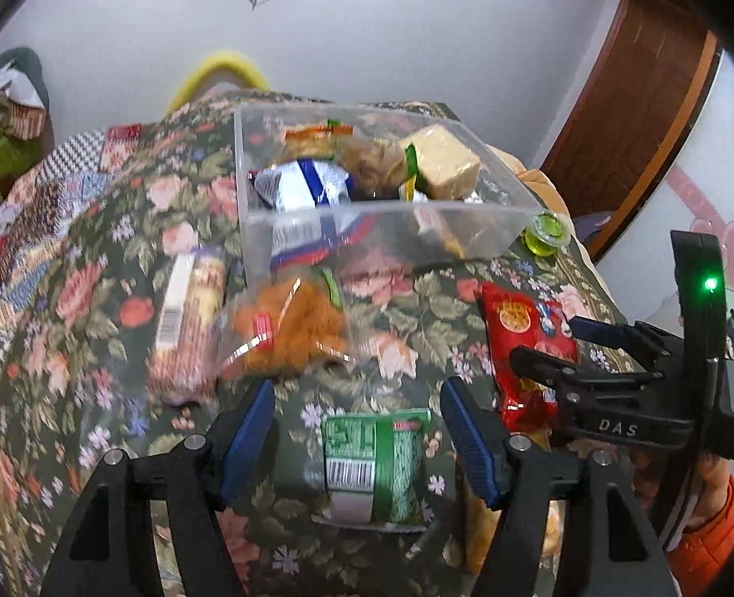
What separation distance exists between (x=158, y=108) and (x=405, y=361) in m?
1.441

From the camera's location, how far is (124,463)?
0.165 ft

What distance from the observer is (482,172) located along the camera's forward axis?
11.67 inches

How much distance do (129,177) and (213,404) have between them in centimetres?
27.7

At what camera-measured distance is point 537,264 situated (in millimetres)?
298

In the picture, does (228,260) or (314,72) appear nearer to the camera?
(228,260)

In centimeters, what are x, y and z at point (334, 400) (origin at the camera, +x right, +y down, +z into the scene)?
(-1.8, 5.8, 16.6)

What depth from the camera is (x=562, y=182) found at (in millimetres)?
1706

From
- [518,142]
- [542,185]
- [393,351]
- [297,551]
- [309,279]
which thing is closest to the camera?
[297,551]

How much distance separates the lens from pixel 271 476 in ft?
0.439

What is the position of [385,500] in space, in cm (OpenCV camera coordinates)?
(0.9, 9.1, 11.5)

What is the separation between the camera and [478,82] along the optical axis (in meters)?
1.300

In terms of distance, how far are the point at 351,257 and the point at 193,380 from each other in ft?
0.422

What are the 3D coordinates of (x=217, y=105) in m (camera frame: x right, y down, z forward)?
(-0.246, -0.324, 0.386)

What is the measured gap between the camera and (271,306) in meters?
0.154

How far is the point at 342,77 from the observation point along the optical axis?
112.9cm

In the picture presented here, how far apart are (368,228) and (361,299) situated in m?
0.053

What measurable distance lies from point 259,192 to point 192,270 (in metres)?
0.087

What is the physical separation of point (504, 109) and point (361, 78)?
3.134ft

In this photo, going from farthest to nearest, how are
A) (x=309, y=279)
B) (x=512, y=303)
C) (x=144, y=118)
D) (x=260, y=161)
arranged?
(x=144, y=118), (x=260, y=161), (x=512, y=303), (x=309, y=279)

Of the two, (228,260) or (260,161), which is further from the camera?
(260,161)

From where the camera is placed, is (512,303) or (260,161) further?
(260,161)

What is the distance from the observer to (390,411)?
0.544ft
